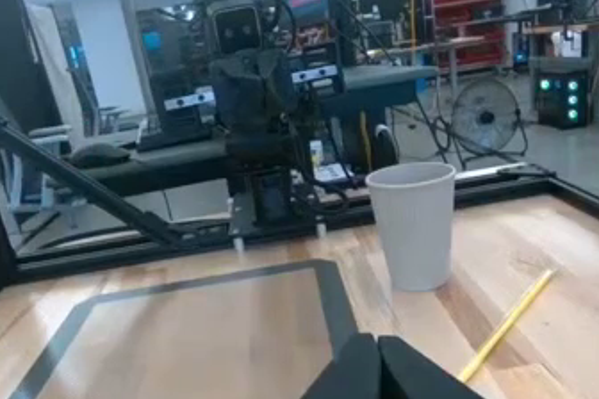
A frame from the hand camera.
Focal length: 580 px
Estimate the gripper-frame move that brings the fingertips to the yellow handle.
Right by 10.3 cm, down by 16.5 cm and forward by 27.8 cm.
